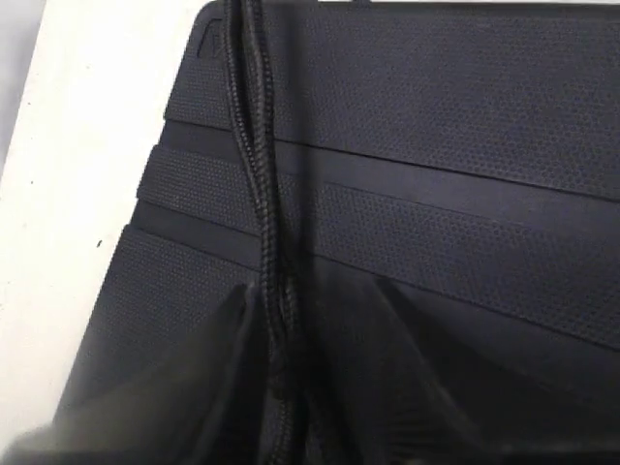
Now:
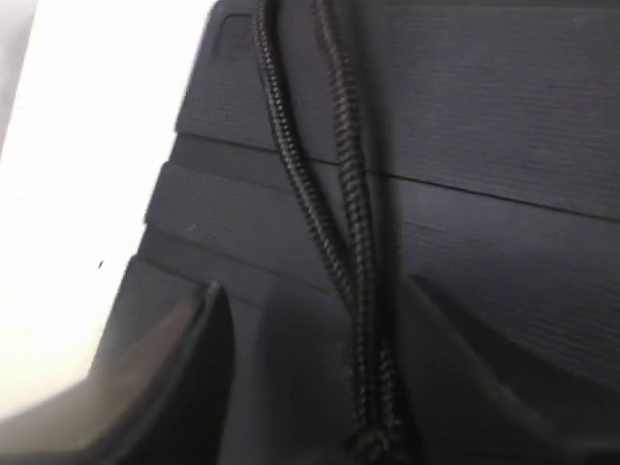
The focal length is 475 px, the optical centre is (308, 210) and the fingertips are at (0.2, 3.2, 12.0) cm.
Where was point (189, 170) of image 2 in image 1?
[175, 151]
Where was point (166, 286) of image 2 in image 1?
[154, 246]
